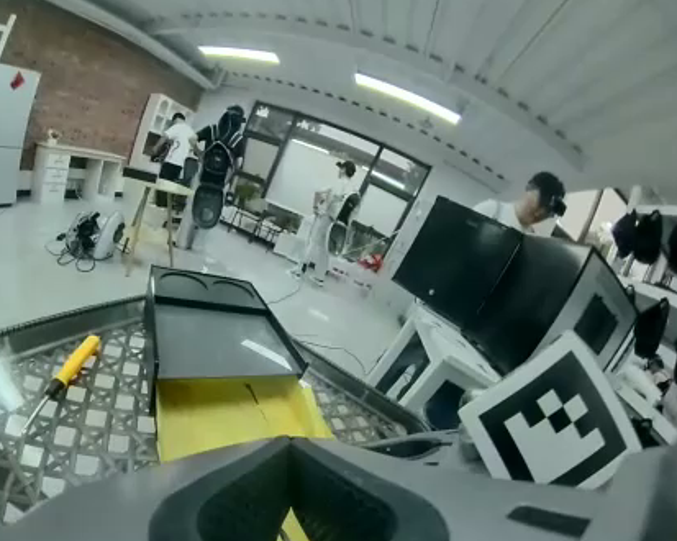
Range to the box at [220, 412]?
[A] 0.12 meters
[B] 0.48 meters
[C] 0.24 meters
C
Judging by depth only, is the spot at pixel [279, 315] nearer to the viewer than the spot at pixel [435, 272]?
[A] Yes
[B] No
B
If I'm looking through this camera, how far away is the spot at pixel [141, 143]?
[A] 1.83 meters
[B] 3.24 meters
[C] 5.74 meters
B
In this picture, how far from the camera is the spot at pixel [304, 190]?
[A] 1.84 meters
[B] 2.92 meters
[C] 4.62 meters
C
